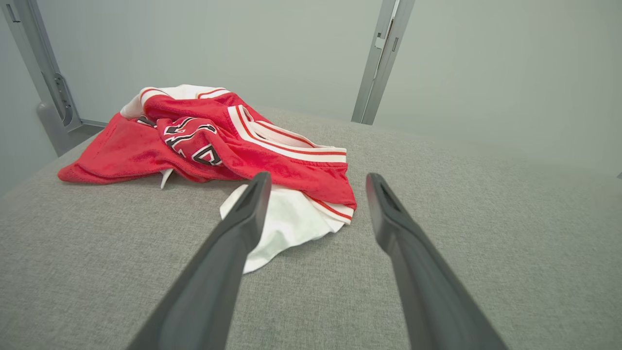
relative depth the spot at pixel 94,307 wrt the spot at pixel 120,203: -0.067 m.
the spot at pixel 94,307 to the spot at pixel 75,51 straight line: 0.959 m.
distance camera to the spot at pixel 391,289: 0.190 m.
